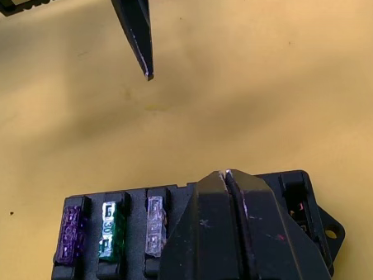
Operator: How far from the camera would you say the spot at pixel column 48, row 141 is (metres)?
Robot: approx. 0.196 m
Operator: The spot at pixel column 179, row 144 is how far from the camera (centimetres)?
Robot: approx. 17.7 cm
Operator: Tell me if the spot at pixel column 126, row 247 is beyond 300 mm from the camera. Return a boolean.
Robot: false
